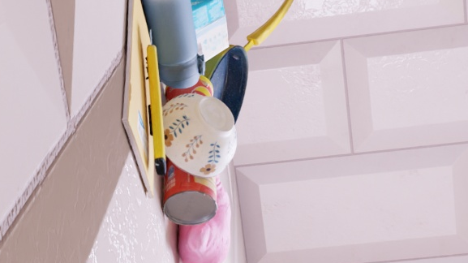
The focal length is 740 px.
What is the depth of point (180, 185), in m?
0.98
